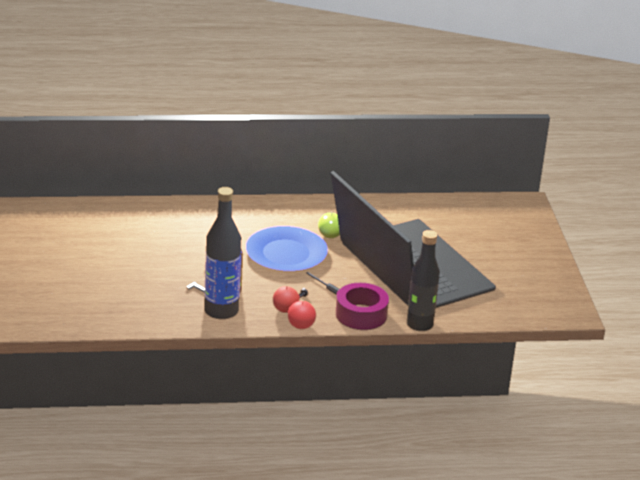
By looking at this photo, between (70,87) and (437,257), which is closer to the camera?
(437,257)

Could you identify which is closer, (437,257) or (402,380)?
(437,257)

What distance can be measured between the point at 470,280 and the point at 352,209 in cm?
31.2

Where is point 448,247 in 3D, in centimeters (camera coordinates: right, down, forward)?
(29.8, 1.7, 396.6)

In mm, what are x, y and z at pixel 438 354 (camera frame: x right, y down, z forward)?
(317, 306, 4569)

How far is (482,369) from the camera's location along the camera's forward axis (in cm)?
461.5

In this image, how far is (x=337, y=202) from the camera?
388.8cm

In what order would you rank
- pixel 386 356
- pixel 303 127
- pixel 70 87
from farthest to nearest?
pixel 70 87 → pixel 386 356 → pixel 303 127

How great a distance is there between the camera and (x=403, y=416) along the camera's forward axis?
4.570 metres

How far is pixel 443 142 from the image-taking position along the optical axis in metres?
4.212

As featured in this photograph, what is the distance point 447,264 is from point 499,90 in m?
2.399

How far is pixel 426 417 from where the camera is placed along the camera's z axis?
4.572 meters

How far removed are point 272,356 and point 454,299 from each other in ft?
2.792

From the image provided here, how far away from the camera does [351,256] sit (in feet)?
12.898

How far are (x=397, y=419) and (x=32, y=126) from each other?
126.6 centimetres

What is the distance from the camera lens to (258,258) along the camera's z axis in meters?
3.878

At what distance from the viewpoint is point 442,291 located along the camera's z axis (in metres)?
3.811

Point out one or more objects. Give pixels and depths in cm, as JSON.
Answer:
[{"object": "laptop", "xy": [396, 249], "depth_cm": 369.5}]
